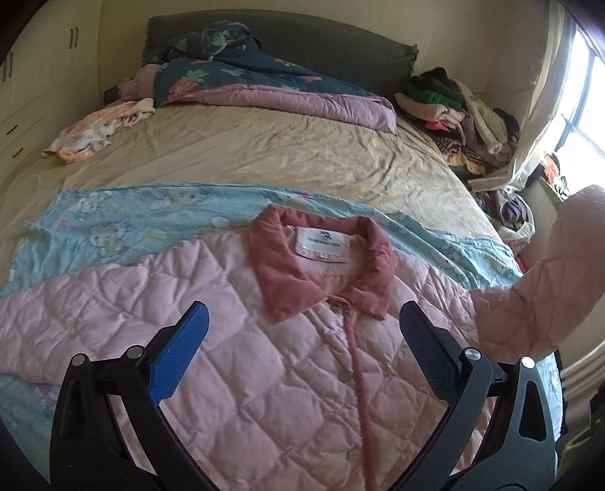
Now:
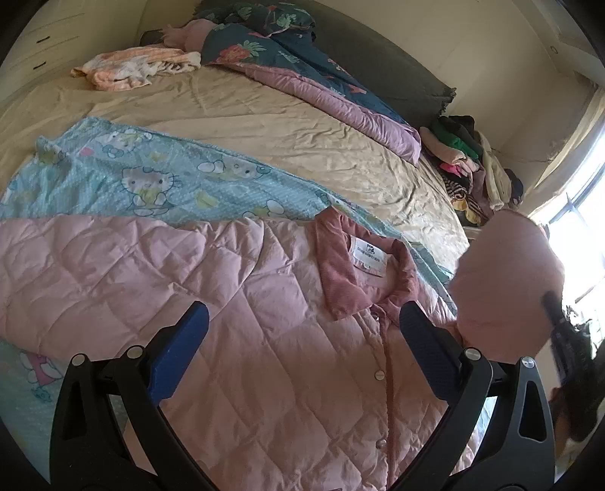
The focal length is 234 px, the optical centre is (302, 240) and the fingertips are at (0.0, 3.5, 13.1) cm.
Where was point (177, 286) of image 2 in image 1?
[125, 314]
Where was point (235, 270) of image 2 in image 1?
[169, 291]
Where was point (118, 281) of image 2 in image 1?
[85, 318]
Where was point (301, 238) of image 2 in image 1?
[235, 245]
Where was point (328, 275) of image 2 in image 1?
[266, 276]
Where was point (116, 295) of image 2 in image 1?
[84, 329]
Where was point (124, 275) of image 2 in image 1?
[90, 313]
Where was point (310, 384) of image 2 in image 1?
[251, 392]
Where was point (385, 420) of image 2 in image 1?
[356, 428]
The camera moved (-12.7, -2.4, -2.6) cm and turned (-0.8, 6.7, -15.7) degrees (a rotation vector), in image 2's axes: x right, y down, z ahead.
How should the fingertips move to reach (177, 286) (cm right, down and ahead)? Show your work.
Same point in image 1: (125, 314)
Lens distortion: too large to triangulate
Depth by eye ≈ 21.2 cm
Right of the camera ≈ -12.9 cm
Down from the camera ≈ 4.7 cm
From the fingertips = (right, down, depth) - fingertips = (-12.9, 4.7, 21.2) - (0.0, 3.5, 13.1) = (-12.9, 1.2, 8.1) cm
Between the fingers? no
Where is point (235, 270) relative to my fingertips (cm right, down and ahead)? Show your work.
Same point in image 1: (169, 291)
Lens distortion: too large to triangulate
Depth by eye ≈ 26.0 cm
Right of the camera ≈ -7.8 cm
Down from the camera ≈ 3.4 cm
From the fingertips = (right, down, depth) - fingertips = (-7.8, 3.4, 26.0) - (0.0, 3.5, 13.1) = (-7.8, -0.1, 12.9) cm
Between the fingers? no
